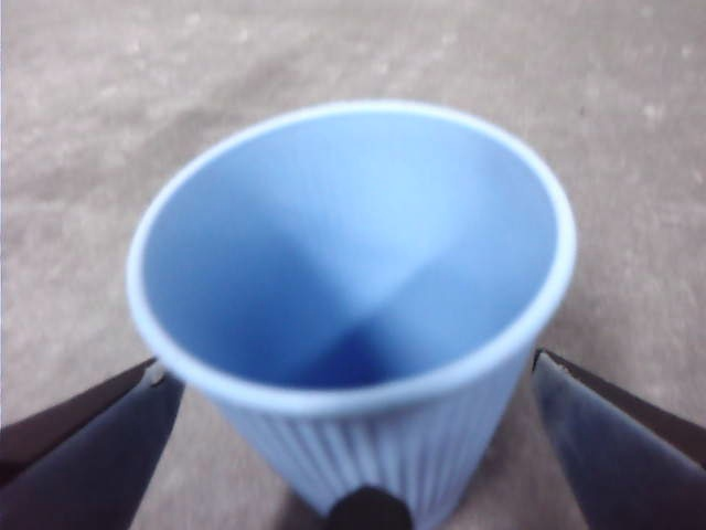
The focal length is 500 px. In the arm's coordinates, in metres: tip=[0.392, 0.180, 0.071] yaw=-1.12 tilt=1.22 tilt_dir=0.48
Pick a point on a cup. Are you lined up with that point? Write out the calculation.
Cup: pixel (351, 273)
Where the gripper would land if it went straight down: (370, 458)
Error right in the picture ~ -0.003 m
Error up in the picture ~ 0.028 m
Picture right, in the arm's axes = (cos(yaw), sin(yaw)) = (cos(-1.12), sin(-1.12)) = (0.436, -0.900)
Picture up, in the arm's axes = (-sin(yaw), cos(yaw)) = (0.900, 0.436)
Move = error right * picture right + error up * picture up = -0.003 * (0.436, -0.900) + 0.028 * (0.900, 0.436) = (0.024, 0.015) m
New position = tip + move = (0.392, 0.180) + (0.024, 0.015) = (0.416, 0.195) m
Length of the move = sqrt(0.024**2 + 0.015**2) = 0.028 m
Lined up (within 0.02 m)? 0.028 >= 0.02, so no
